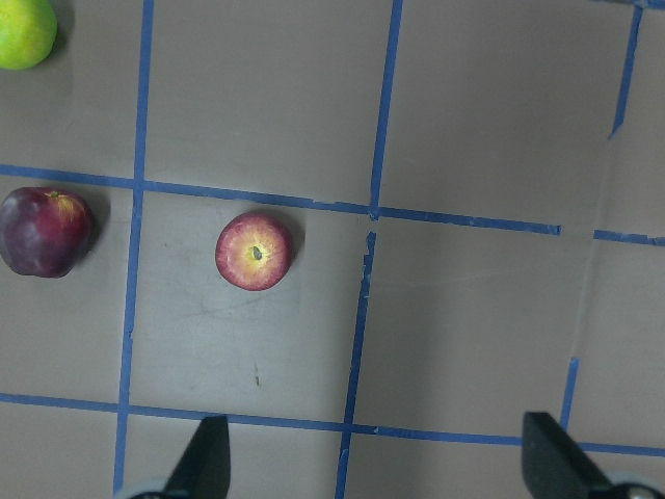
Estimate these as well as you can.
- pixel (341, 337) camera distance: 52cm
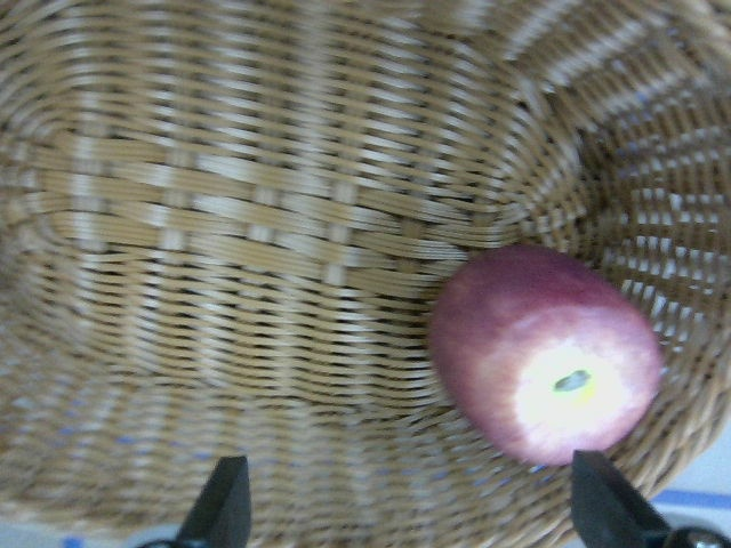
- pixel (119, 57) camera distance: 20cm
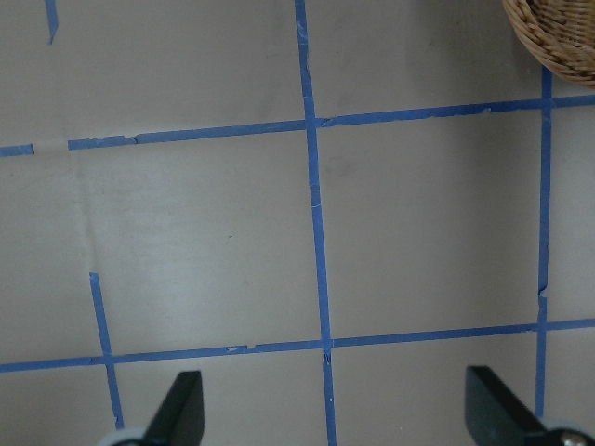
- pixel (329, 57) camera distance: 42cm
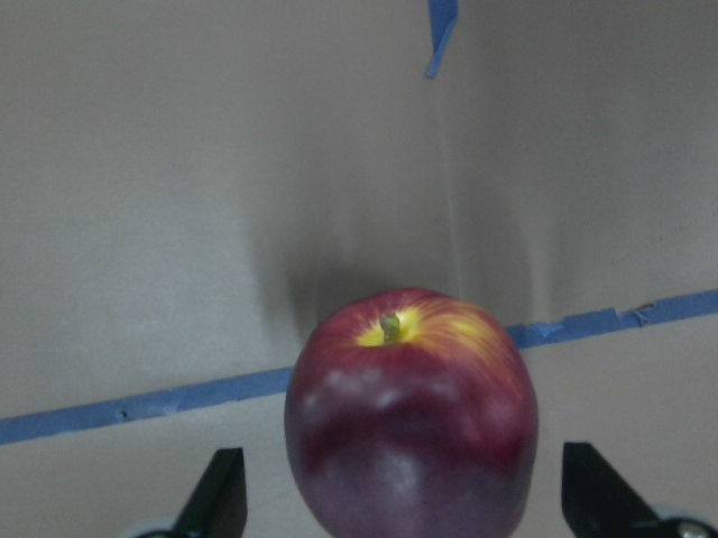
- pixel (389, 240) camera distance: 19cm
